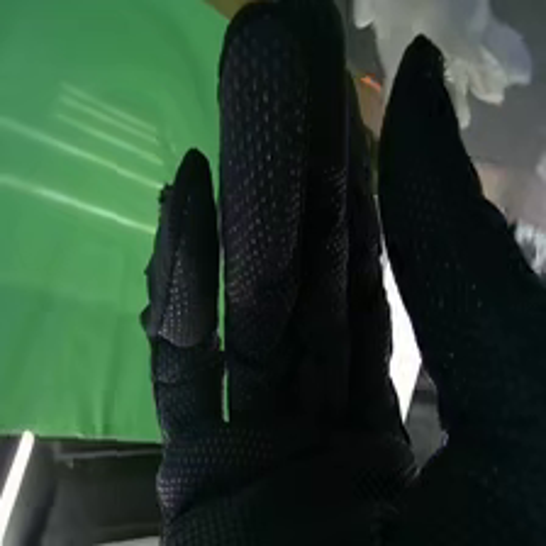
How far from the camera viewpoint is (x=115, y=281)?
3.887ft

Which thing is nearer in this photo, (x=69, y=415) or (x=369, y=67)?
(x=369, y=67)

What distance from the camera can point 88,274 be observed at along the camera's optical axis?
113.6 cm

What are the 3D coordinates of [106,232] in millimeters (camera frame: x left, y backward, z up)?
(694, -1120, 89)

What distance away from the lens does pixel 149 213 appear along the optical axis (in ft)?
3.830

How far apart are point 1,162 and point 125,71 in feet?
1.440

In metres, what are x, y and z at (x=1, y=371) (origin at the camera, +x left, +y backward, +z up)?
(1.078, -1.075, -0.222)

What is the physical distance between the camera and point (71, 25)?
0.903 m

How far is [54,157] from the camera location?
98.8 centimetres

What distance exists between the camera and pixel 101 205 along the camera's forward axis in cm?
108.8

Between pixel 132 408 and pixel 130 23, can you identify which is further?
pixel 132 408

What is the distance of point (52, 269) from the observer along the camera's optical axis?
3.532ft

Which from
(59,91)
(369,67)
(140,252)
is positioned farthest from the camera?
(140,252)

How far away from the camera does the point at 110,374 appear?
4.185 feet

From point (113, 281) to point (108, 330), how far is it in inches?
5.49

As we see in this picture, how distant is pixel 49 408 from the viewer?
1188 mm

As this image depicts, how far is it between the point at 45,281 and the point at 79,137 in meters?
0.361

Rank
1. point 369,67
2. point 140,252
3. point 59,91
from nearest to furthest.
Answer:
point 369,67
point 59,91
point 140,252

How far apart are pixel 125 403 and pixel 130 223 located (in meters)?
0.527

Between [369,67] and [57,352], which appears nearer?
[369,67]

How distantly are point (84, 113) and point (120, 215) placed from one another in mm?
244

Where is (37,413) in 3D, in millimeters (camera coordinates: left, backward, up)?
(1017, -1167, -341)

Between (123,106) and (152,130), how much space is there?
10.9 cm
